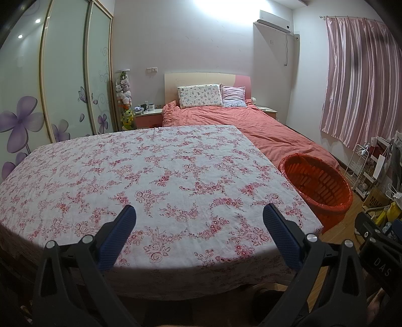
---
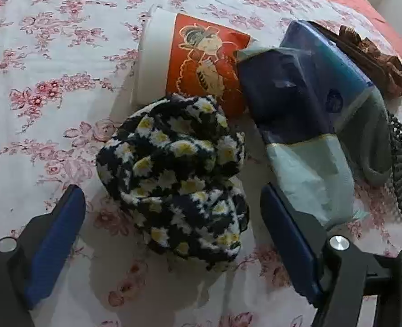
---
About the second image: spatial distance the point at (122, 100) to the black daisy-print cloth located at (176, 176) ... 8.7 centimeters
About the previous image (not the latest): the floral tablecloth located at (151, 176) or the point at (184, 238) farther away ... the floral tablecloth located at (151, 176)
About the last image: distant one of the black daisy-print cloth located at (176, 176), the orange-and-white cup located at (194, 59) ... the orange-and-white cup
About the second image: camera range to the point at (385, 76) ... 21.5 centimeters
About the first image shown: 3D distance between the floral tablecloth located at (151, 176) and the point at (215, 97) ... 216.1 centimeters
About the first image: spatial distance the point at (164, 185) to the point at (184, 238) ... 13.6 centimeters
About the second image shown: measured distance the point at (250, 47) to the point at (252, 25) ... 12.5 centimeters
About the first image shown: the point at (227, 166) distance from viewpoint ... 39.0 centimeters
